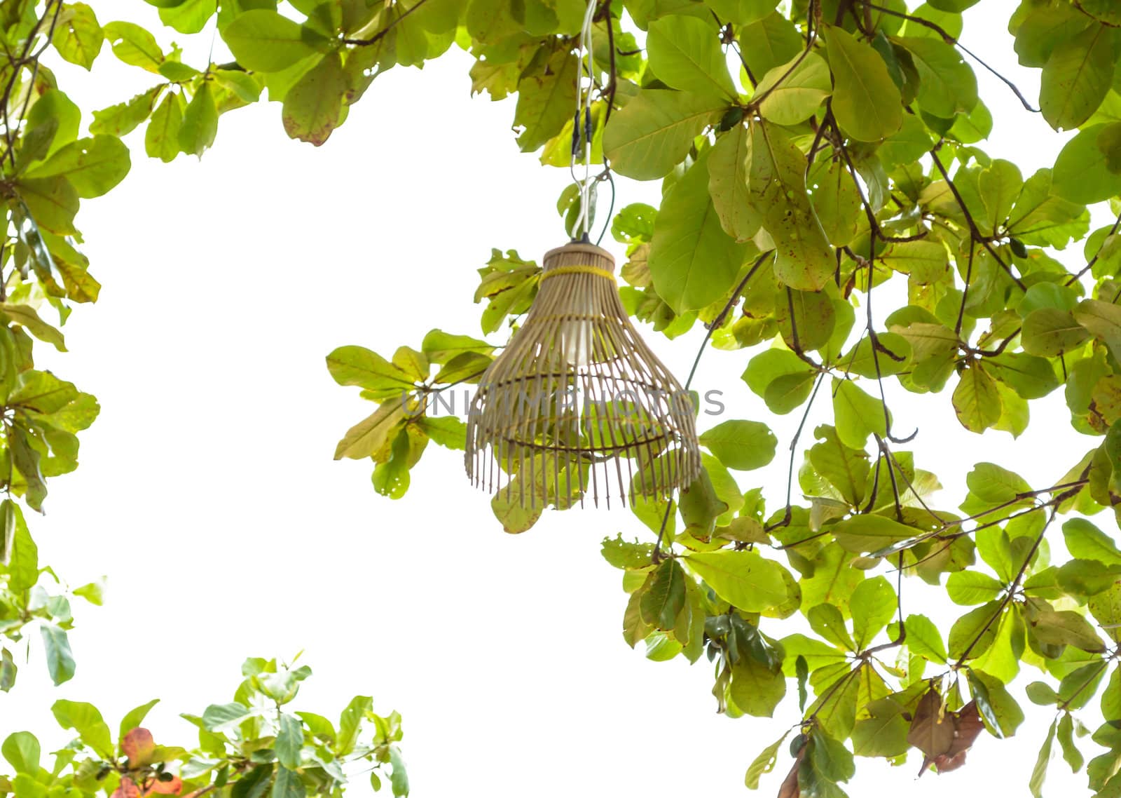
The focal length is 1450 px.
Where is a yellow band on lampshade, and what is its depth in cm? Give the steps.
Position in the image: (579, 271)
Endpoints: (545, 271), (614, 275)
Span in pixels = √((614 − 545)² + (275 − 271)²) = 69 px
Physical span ≈ 10.0 cm
Depth = focal length × physical span / span in pixels = 1450 × 10.0 / 69 = 210.1 cm
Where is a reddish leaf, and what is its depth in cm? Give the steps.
Position in the image: (930, 728)
Endpoints: (920, 775), (932, 691)
Span in pixels = √((932 − 920)² + (775 − 691)²) = 85 px
Physical span ≈ 14.2 cm
Depth = focal length × physical span / span in pixels = 1450 × 14.2 / 85 = 242.2 cm
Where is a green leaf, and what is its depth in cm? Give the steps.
Position in the image: (787, 209)
Endpoints: (760, 121), (814, 289)
Span in pixels = √((814 − 760)² + (289 − 121)²) = 176 px
Physical span ≈ 23.8 cm
Depth = focal length × physical span / span in pixels = 1450 × 23.8 / 176 = 196.1 cm
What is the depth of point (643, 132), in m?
1.858
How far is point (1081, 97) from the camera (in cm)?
209.9
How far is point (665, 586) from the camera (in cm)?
227.4
